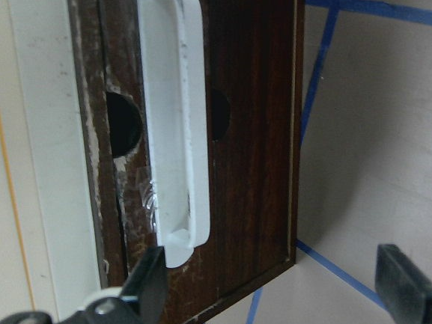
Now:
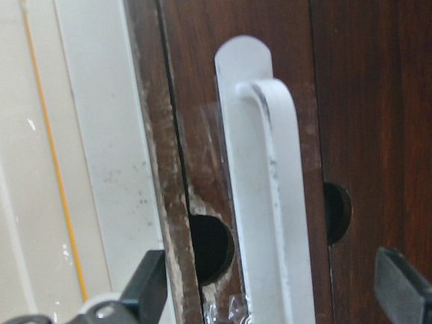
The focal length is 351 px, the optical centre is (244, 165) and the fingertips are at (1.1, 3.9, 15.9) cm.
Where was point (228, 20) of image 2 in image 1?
out of view
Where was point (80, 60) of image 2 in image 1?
out of view
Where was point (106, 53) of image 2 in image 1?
out of view
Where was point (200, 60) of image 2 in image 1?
out of view
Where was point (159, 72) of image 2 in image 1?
out of view
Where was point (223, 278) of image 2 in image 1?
[132, 152]
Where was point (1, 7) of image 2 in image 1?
out of view
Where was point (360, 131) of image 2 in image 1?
[238, 53]
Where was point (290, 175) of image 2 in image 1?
[196, 58]
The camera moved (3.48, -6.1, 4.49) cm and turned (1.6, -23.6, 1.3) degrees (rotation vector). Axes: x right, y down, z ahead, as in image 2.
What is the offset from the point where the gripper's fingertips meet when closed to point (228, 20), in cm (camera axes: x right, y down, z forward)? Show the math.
Match in image 1: out of view, so can't triangulate
Depth ≈ 17.0 cm
Right of the camera = (x - centre x) × depth / focal length = (228 - 244) × 17.0 / 351 = -0.8 cm
Down from the camera = (y - centre y) × depth / focal length = (20 - 165) × 17.0 / 351 = -7.0 cm
Offset = (right, down, depth) - fingertips = (-0.8, -7.0, 17.0) - (1.1, 3.9, 15.9) = (-1.9, -10.9, 1.1) cm
Between the fingers? no
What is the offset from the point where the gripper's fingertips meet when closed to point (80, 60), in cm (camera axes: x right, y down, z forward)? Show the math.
Match in image 1: out of view, so can't triangulate
Depth ≈ 15.3 cm
Right of the camera = (x - centre x) × depth / focal length = (80 - 244) × 15.3 / 351 = -7.1 cm
Down from the camera = (y - centre y) × depth / focal length = (60 - 165) × 15.3 / 351 = -4.6 cm
Offset = (right, down, depth) - fingertips = (-7.1, -4.6, 15.3) - (1.1, 3.9, 15.9) = (-8.2, -8.5, -0.6) cm
Between the fingers? no
